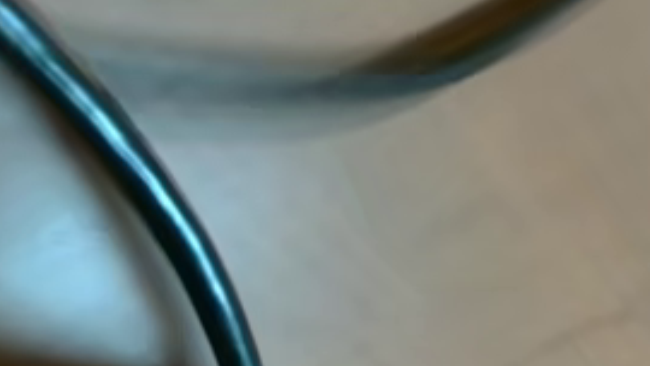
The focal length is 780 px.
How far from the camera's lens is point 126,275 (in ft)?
0.32

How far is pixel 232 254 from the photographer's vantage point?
4.23 inches

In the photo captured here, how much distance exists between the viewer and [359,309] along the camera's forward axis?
12.4 centimetres

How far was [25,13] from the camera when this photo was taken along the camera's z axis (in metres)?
0.08

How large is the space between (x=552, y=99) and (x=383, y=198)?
4.6 cm

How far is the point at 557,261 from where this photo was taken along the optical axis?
0.16 metres

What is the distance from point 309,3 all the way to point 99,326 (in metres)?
0.05

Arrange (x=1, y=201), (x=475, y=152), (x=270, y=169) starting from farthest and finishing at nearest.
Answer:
(x=475, y=152), (x=270, y=169), (x=1, y=201)

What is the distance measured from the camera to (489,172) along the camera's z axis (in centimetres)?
14.1

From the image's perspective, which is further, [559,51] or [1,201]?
[559,51]

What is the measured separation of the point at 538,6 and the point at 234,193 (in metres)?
0.07

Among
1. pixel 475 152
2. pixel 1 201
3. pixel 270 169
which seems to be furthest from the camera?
pixel 475 152

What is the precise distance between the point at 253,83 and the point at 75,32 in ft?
0.09

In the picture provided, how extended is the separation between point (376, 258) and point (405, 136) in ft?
0.07

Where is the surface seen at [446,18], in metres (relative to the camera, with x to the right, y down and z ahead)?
(0.019, -0.027, 0.129)

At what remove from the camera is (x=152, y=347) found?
0.329 feet

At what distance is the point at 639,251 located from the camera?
178 mm

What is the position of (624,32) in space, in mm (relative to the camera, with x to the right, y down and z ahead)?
(60, -30, 163)

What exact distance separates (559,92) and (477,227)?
32 millimetres

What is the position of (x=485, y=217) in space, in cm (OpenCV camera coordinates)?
(2.8, 0.6, 14.1)

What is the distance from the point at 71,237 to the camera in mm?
91
